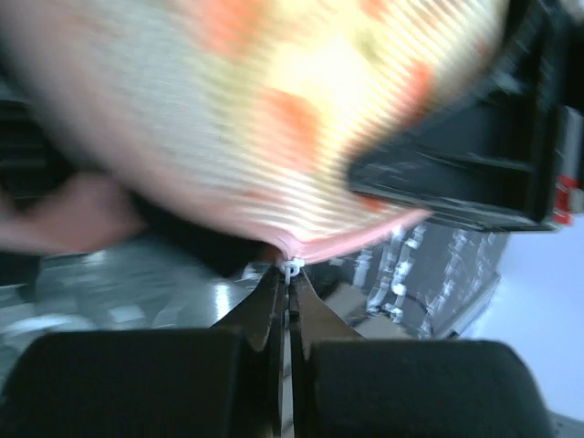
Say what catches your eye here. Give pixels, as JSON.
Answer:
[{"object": "blurred laundry bag", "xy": [275, 119]}]

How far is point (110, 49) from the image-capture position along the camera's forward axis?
0.285 feet

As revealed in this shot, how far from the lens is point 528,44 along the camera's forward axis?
0.511 feet

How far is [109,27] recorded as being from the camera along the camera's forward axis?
0.086 metres

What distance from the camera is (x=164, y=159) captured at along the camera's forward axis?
9.9 cm

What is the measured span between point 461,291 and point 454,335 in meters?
0.103

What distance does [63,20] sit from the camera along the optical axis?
8.3 centimetres

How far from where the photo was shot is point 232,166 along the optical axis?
4.18 inches

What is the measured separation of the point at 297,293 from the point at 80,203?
68mm

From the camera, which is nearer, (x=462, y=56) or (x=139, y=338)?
(x=139, y=338)

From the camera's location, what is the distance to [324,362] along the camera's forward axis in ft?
0.105

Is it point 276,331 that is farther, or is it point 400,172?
point 400,172

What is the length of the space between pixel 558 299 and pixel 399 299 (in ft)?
1.689

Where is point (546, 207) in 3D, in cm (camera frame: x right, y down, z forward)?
(10.5, -0.6, 14.6)

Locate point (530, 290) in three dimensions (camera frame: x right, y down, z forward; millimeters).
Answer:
(484, 139, 718)

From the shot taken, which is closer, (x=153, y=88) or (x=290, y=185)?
(x=153, y=88)

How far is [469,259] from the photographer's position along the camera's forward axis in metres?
0.507

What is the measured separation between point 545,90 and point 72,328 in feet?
0.714
